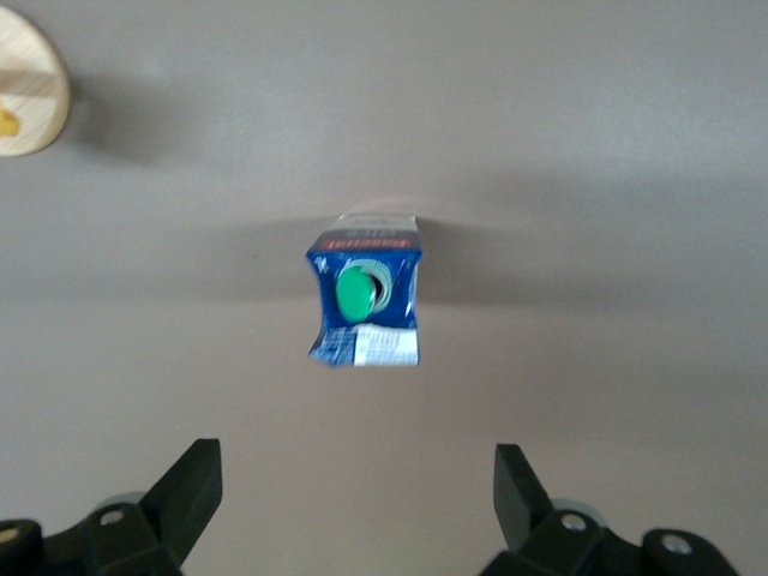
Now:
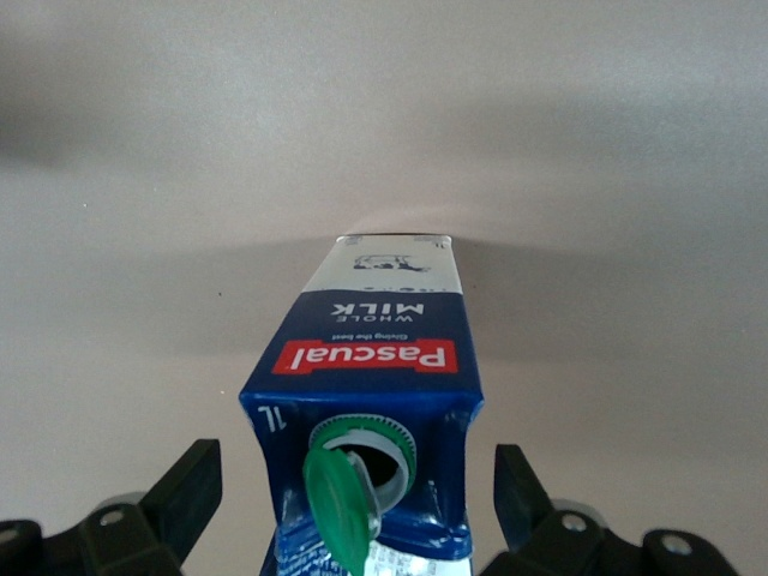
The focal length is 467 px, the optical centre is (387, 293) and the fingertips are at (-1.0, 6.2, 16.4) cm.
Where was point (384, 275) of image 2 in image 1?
[372, 224]
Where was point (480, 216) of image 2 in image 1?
[435, 204]
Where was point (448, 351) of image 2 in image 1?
[407, 241]
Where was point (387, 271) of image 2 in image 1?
[374, 224]
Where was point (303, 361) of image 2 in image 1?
[335, 245]
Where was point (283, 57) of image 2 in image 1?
[309, 99]
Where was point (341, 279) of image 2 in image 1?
[346, 227]
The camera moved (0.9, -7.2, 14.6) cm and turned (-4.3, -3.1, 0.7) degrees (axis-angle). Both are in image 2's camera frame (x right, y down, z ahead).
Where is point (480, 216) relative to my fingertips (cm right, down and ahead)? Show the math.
In image 1: (435, 204)
Lens distortion: small
With the camera's turn undone = (435, 204) rotated by (4.3, 3.1, -0.7) degrees = (460, 166)
Parallax in y = 166 − 216 = -50 px
Pixels from centre = 166 − 293 = -127 px
Depth = (focal length × move down − pixels from centre × move ahead) / parallax = (467 × (-7.2) − (-127) × 14.6) / (-50) = (-3362.4 − (-1854.2)) / (-50) = -1508.2 / (-50) = 30.2 cm
Right of the camera = (x − centre x) × depth / focal length = (480 − 387) × 30.2 / 467 = 6.0 cm
Down from the camera = (y − centre y) × depth / focal length = (216 − 293) × 30.2 / 467 = -5.0 cm
Offset = (right, down, depth) − fingertips = (6.0, -5.0, 30.2) − (-1.0, 6.2, 16.4) = (7.0, -11.2, 13.8) cm
If I closed now, would that point be between the fingertips? no
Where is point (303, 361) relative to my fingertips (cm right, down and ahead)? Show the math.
In image 1: (335, 245)
Lens distortion: small
With the camera's turn undone = (335, 245) rotated by (4.3, 3.1, -0.7) degrees = (359, 210)
Parallax in y = 210 − 361 = -151 px
Pixels from centre = 210 − 293 = -83 px
Depth = (focal length × move down − pixels from centre × move ahead) / parallax = (467 × (-7.2) − (-83) × 14.6) / (-151) = (-3362.4 − (-1211.8)) / (-151) = -2150.6 / (-151) = 14.2 cm
Right of the camera = (x − centre x) × depth / focal length = (303 − 387) × 14.2 / 467 = -2.6 cm
Down from the camera = (y − centre y) × depth / focal length = (361 − 293) × 14.2 / 467 = 2.1 cm
Offset = (right, down, depth) − fingertips = (-2.6, 2.1, 14.2) − (-1.0, 6.2, 16.4) = (-1.6, -4.1, -2.2) cm
If I closed now, would that point be between the fingertips? no
